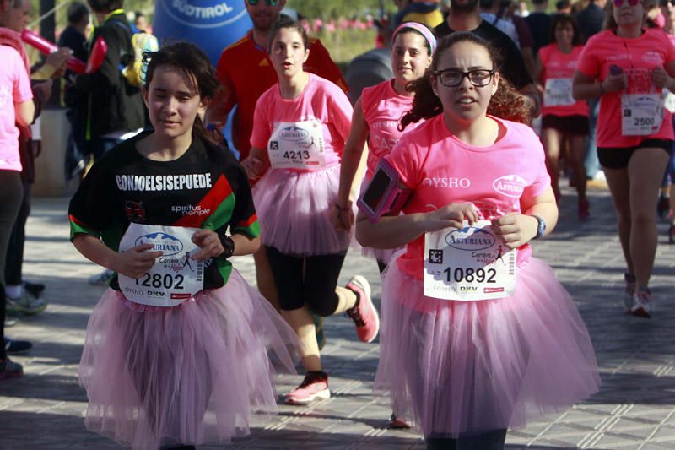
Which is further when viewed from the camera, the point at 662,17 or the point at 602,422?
the point at 662,17

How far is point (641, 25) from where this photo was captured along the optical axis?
1333cm

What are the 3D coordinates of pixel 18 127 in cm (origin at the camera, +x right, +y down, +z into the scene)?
(-188, -57, 1201)

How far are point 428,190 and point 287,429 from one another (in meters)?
3.20

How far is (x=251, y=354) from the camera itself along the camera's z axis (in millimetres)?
7707

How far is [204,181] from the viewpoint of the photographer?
740cm

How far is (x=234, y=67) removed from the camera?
11.3 m

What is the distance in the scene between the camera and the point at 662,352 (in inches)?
471

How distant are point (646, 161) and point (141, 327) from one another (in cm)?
630

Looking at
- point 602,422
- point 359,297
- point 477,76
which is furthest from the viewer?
point 359,297

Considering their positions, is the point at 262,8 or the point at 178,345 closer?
the point at 178,345

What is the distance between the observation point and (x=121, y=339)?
7520 mm

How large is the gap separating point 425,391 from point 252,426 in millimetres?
2256

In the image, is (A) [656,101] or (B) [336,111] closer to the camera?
(B) [336,111]

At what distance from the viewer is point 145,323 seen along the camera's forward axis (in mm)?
7467

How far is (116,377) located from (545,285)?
1.63 meters

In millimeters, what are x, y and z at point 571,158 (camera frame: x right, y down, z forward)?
(2459, -700, 21350)

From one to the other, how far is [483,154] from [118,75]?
9.24m

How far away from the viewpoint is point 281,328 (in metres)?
8.24

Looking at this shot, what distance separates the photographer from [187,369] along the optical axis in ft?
24.2

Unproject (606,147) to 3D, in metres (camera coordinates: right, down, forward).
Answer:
(1.78, -0.51, 13.43)

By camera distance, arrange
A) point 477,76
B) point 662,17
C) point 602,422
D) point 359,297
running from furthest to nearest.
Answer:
point 662,17 → point 359,297 → point 602,422 → point 477,76

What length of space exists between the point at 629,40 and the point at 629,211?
1.18 metres
